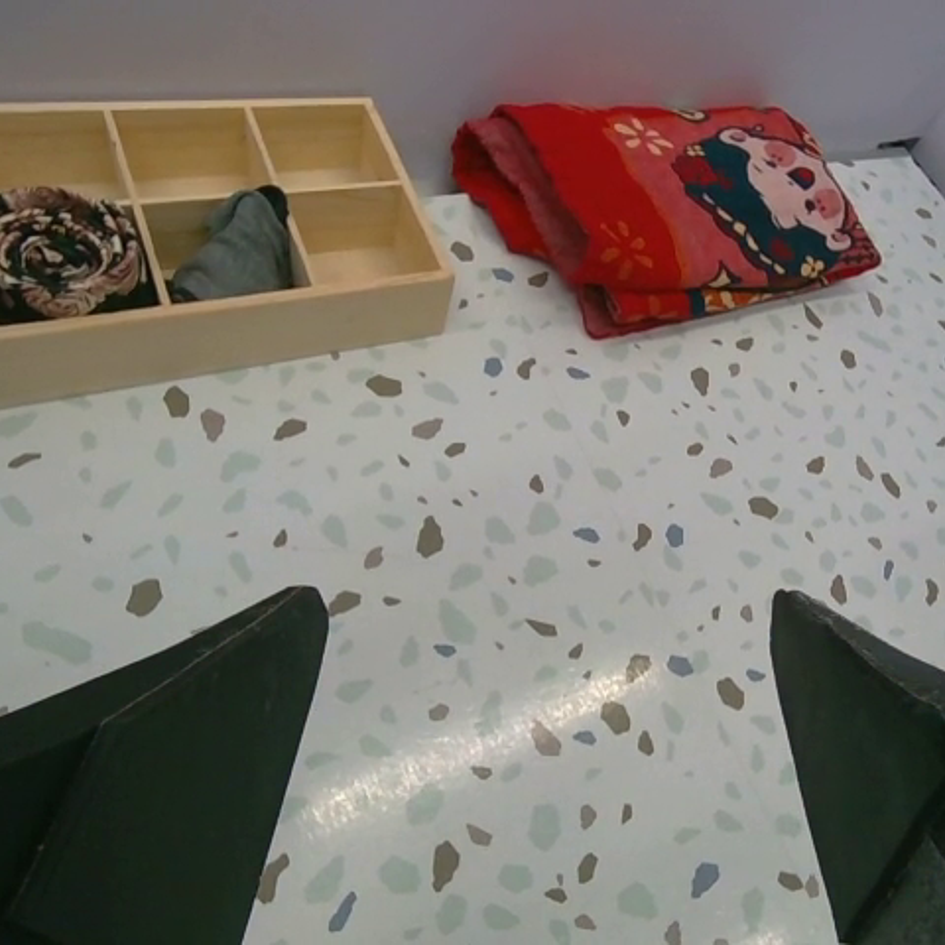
the cloth at <674, 215> left/right from fingers = 2.8 inches to the right
remaining stroke from fingertips to the cloth at <674, 215> = 16.2 inches
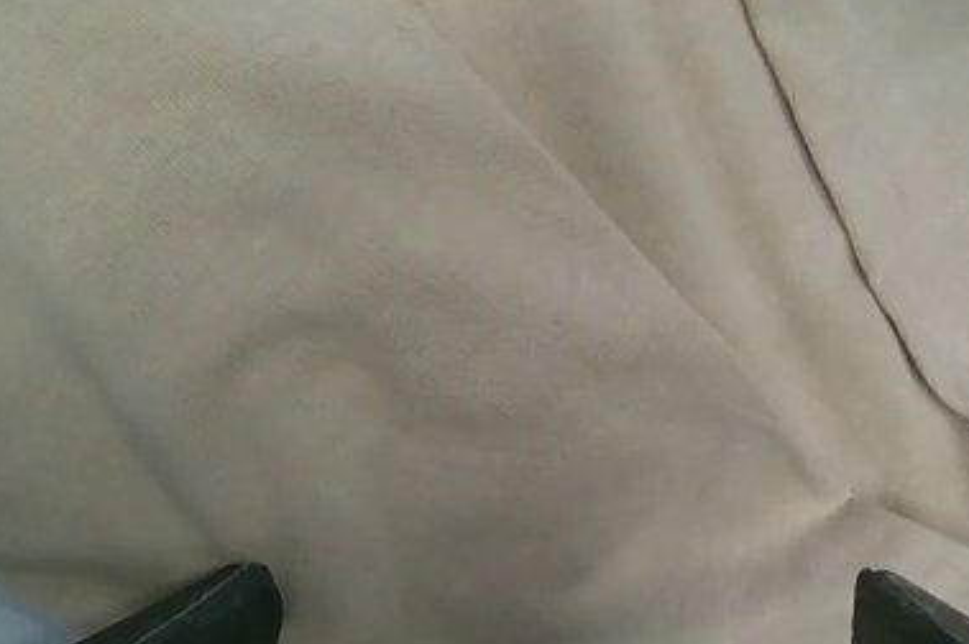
remaining stroke from fingertips to the tan cloth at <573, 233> = 1.9 inches
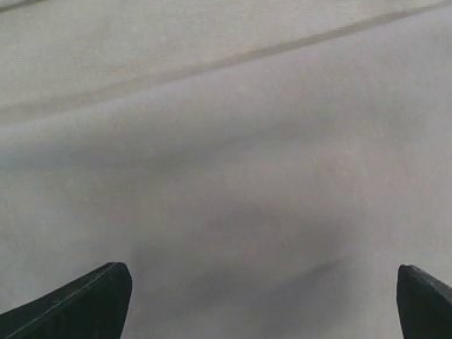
remaining stroke from fingertips to the cloth at <292, 106> = 2.2 inches
